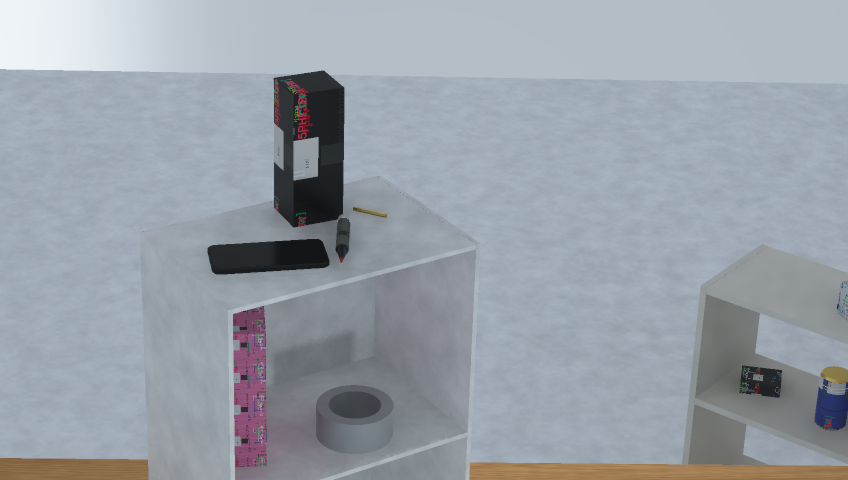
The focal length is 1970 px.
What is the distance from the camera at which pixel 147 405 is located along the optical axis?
2847 mm

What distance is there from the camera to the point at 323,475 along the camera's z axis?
9.024 ft

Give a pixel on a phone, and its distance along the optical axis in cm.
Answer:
(267, 256), 266.0 cm

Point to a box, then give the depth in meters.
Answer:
(308, 148), 2.717 meters

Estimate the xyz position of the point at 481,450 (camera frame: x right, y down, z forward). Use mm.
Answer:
(147, 539, 5059)

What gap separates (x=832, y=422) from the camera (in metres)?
4.130

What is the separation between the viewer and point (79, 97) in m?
7.100

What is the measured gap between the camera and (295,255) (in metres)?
2.665

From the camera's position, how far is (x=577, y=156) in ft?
22.186

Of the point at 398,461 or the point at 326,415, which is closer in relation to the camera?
the point at 326,415

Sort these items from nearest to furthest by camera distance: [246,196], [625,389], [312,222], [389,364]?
[312,222] → [389,364] → [625,389] → [246,196]

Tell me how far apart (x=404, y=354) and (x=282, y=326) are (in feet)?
0.624

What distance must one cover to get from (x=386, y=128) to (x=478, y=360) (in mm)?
1650

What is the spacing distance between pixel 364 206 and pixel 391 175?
3747 millimetres

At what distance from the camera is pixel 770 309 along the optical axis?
404.9 centimetres

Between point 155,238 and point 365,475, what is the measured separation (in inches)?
25.01

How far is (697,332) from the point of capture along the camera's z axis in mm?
4181

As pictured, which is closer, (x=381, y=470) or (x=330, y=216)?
(x=330, y=216)

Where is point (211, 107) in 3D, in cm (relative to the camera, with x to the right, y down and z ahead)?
(-75.9, -47.3, 705.4)
